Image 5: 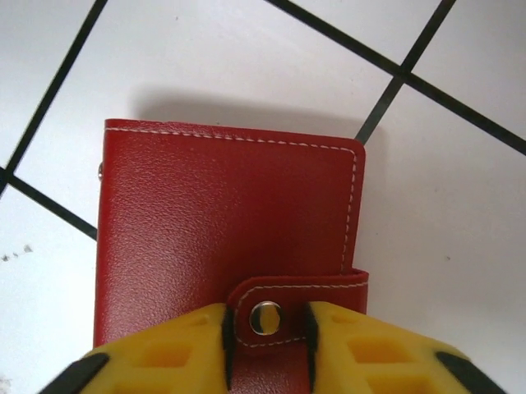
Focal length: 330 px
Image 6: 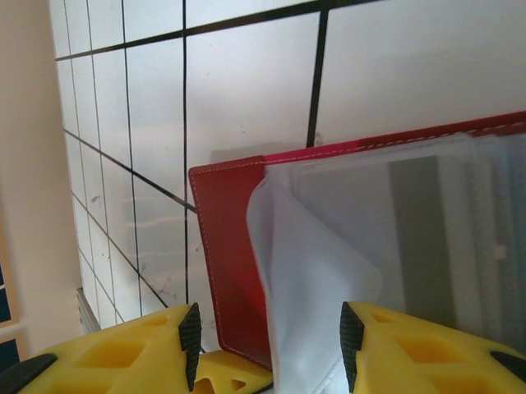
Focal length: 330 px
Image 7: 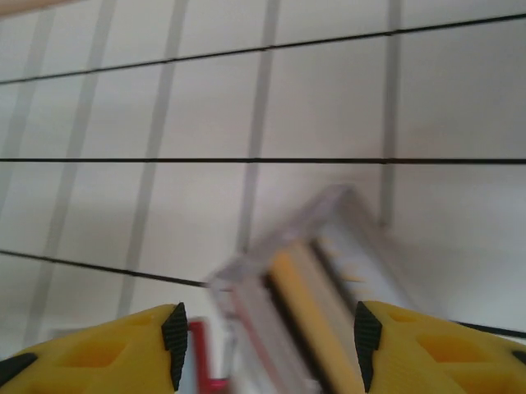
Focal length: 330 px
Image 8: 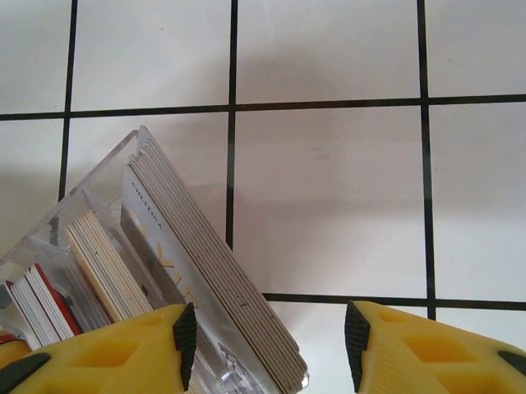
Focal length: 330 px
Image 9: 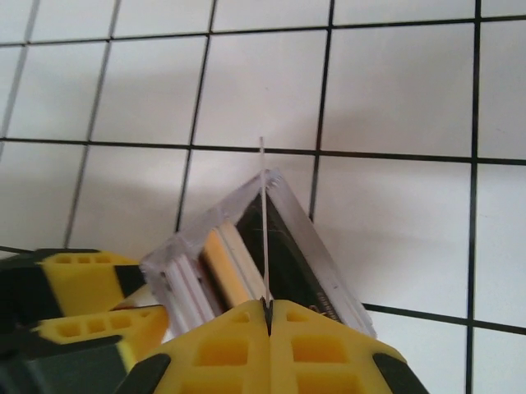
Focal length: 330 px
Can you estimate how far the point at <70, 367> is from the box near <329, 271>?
Approximately 12.3 cm
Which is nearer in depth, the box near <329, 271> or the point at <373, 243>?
The box near <329, 271>
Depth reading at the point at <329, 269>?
Approximately 14.6 cm
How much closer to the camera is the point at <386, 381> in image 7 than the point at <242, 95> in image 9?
18.3 cm
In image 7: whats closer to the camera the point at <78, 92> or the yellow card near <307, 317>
The yellow card near <307, 317>
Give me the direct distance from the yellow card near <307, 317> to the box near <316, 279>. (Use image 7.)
Approximately 2.1 cm
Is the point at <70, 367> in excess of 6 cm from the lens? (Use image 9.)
Yes
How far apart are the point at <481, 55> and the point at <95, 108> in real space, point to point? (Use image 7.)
Approximately 33.8 cm
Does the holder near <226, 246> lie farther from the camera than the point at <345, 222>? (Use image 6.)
Yes
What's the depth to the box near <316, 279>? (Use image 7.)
Approximately 16.0 cm
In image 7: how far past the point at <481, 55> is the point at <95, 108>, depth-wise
Approximately 11.6 cm
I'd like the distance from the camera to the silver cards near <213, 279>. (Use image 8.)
Approximately 9.3 cm
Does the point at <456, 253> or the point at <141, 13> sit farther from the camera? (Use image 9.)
The point at <141, 13>
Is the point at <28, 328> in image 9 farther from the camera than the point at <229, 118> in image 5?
Yes
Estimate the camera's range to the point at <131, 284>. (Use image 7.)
Approximately 27.0 cm
